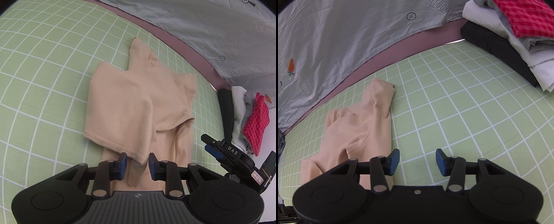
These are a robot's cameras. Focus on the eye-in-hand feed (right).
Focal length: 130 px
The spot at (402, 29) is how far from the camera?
Approximately 12.7 in.

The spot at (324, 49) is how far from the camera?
Approximately 11.0 in.

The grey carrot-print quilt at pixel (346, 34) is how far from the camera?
Approximately 11.0 in.

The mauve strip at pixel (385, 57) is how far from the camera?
Approximately 14.4 in.

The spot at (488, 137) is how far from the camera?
Approximately 6.7 in.

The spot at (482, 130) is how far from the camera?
Approximately 7.0 in.

